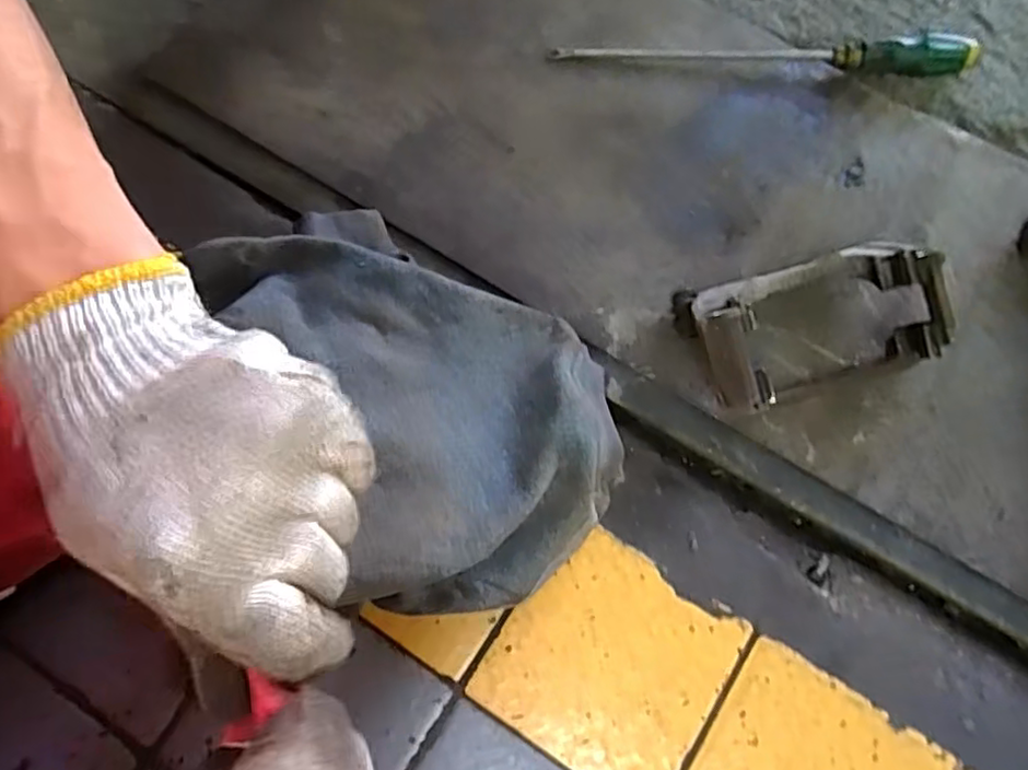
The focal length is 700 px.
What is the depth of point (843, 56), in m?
0.626
